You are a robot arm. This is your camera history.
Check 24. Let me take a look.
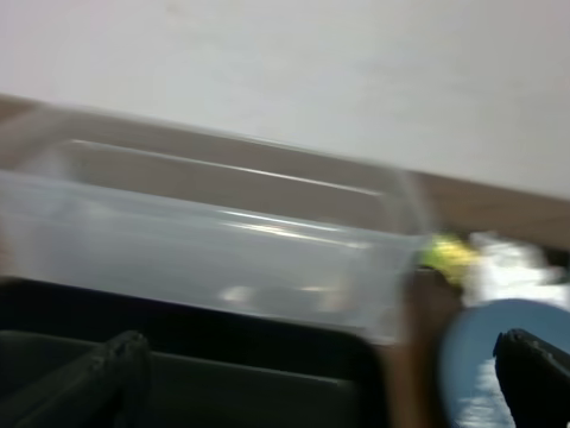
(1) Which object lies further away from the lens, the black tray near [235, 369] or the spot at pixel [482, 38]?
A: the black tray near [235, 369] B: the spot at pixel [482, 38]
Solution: B
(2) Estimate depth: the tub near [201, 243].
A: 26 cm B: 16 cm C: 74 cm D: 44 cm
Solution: A
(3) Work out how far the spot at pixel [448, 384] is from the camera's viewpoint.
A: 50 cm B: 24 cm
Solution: B
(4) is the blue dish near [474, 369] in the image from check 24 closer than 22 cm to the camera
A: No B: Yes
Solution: A
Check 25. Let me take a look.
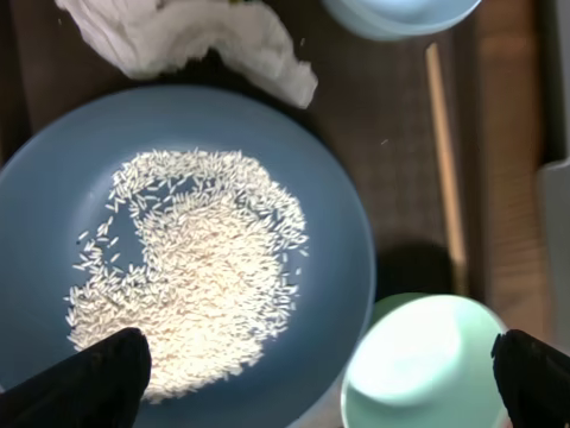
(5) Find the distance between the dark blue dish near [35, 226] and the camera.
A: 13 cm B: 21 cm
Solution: B
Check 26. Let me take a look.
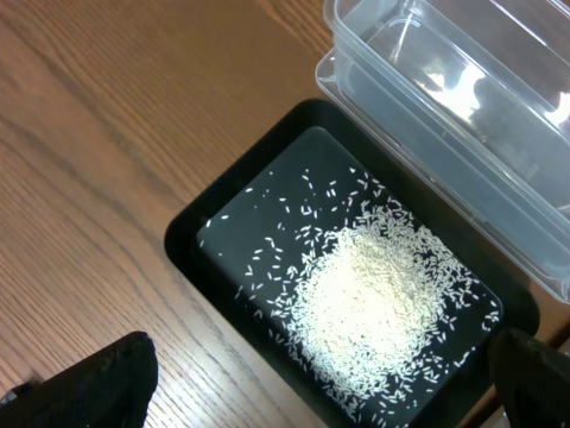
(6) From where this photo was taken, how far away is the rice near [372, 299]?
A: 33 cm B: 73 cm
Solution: A
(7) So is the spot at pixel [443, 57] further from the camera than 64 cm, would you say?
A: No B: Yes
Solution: A
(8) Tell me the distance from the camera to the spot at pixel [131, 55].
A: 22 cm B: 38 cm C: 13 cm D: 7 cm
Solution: B
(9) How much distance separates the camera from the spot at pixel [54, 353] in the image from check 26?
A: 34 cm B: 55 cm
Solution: A
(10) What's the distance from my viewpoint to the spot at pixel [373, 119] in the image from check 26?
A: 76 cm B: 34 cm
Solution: B
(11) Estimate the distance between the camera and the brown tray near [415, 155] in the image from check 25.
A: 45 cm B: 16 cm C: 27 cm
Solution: C
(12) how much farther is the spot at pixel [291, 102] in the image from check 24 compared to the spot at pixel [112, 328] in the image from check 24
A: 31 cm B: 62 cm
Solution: A
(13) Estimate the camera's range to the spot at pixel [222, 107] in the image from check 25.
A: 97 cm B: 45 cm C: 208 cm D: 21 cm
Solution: D
